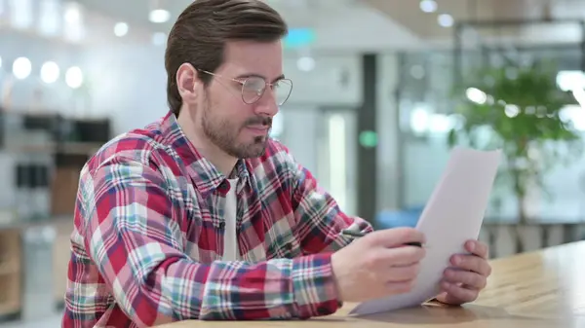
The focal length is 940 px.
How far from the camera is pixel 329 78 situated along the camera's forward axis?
1232 cm

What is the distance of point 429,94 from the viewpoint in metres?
11.5

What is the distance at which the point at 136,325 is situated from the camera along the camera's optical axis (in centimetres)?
137

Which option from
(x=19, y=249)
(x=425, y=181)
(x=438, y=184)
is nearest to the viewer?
(x=438, y=184)

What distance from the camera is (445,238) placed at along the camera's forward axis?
1331 millimetres

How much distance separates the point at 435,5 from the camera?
930cm

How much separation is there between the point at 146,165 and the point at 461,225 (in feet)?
1.58

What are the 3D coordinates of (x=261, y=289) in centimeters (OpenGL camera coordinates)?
(-4, -17, -126)

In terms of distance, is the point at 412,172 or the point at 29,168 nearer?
the point at 29,168

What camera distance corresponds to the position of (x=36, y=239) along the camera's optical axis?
24.1 ft

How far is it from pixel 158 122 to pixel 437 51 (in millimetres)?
10092

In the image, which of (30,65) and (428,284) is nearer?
(428,284)

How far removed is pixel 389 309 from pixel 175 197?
370mm

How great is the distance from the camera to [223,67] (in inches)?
61.6

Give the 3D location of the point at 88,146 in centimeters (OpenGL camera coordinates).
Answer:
(-199, 17, -919)

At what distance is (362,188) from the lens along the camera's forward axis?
1248cm

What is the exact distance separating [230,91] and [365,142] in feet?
36.0

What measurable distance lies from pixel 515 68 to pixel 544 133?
107 cm

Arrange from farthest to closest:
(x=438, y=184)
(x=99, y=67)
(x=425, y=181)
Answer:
(x=425, y=181)
(x=99, y=67)
(x=438, y=184)

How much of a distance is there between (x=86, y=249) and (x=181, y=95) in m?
0.34

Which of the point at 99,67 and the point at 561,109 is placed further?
the point at 99,67

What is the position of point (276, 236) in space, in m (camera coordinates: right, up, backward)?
(-0.03, -0.14, -1.78)

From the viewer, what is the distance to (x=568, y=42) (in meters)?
9.80
